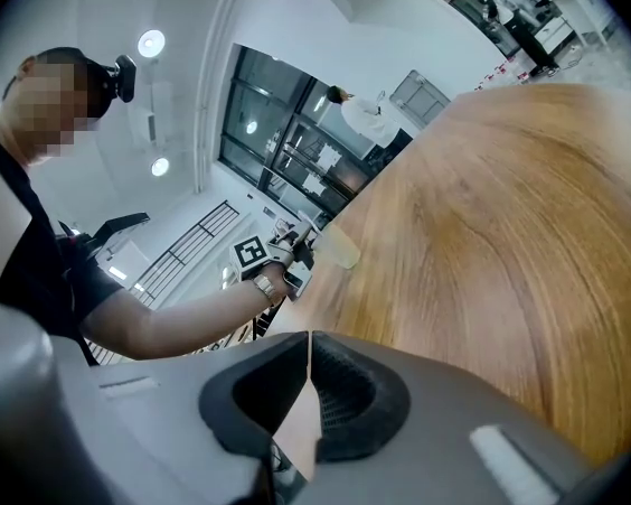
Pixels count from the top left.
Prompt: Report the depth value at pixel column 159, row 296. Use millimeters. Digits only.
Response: 2683

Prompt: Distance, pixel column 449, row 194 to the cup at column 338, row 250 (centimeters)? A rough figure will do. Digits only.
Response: 21

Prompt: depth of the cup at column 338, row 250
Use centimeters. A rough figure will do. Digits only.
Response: 33

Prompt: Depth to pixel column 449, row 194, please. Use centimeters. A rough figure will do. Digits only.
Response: 18

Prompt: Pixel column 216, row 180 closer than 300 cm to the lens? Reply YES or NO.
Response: NO

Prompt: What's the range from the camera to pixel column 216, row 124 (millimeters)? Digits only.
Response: 2890

